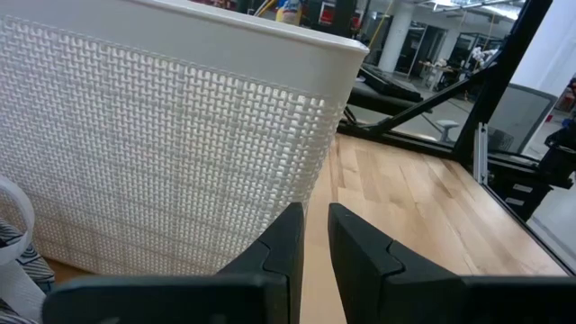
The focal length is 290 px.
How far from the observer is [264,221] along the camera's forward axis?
0.562ft

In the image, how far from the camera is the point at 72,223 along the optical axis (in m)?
0.206

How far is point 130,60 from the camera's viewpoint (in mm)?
138

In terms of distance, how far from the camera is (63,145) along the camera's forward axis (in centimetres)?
17.1

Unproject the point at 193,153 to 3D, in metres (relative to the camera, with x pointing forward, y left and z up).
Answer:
(0.158, 0.053, 0.006)

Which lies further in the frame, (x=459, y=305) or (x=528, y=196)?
(x=528, y=196)

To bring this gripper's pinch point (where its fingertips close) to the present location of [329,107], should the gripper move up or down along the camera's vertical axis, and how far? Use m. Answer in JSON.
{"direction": "up", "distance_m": 0.045}

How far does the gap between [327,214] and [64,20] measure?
0.374 m

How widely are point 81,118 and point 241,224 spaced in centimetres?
10.7

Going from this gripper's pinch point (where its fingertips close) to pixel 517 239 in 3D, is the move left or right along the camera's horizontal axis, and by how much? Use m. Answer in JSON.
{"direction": "right", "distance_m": 0.393}

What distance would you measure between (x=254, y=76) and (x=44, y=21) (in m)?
0.103

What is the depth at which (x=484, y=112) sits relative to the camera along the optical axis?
750mm

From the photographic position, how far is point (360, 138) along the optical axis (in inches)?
33.90

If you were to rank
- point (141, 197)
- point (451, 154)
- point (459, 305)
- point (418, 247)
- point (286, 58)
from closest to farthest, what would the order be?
point (459, 305) < point (286, 58) < point (141, 197) < point (418, 247) < point (451, 154)

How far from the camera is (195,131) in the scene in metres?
0.151

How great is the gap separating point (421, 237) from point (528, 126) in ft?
9.007

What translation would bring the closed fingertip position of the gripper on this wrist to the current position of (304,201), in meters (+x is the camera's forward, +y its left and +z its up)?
(0.052, 0.002, -0.001)

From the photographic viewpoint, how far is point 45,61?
145 millimetres

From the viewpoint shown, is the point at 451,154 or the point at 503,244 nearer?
the point at 503,244

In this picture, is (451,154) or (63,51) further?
(451,154)

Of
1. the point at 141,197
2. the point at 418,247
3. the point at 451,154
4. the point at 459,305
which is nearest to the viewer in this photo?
the point at 459,305

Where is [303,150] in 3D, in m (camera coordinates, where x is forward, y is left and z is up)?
(0.145, -0.007, 0.007)

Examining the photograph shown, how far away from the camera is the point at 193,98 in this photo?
143 millimetres

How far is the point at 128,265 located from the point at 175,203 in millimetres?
82

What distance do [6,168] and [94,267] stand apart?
3.64 inches

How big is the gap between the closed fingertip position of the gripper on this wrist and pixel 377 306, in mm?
50

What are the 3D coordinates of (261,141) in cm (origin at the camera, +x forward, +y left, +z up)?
(14.8, 1.5, 1.2)
